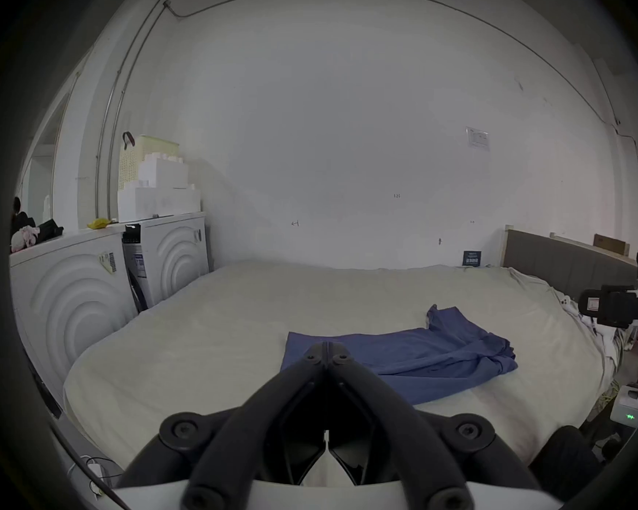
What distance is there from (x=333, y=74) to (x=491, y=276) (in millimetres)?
1687

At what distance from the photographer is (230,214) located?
133.0 cm

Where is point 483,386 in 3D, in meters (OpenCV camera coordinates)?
(0.382, 0.312, 0.317)

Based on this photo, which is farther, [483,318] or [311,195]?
[311,195]

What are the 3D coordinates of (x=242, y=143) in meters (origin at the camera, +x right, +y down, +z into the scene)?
(-0.520, -0.747, 1.215)

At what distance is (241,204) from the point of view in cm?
131.0

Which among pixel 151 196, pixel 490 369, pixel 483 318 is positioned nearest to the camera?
pixel 490 369

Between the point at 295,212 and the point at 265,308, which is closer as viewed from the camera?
the point at 265,308

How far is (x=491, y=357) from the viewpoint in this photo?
0.374 meters

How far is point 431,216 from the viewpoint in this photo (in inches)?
49.01

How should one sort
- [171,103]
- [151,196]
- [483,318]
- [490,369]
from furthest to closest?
1. [171,103]
2. [151,196]
3. [483,318]
4. [490,369]

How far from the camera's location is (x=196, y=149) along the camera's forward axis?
1.237 meters

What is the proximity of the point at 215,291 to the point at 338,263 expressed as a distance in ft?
2.574

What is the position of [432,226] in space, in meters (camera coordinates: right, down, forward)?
(0.763, -0.193, 1.259)

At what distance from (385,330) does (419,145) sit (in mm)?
1200

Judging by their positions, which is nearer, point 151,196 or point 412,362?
point 412,362

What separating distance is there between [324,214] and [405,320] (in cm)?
84.7

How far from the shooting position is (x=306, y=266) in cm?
126.2

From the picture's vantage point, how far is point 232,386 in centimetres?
36.9

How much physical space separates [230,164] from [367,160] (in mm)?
910

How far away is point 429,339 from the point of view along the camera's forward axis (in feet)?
1.710

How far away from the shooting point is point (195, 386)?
13.60 inches

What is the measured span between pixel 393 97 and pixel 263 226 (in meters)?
1.256
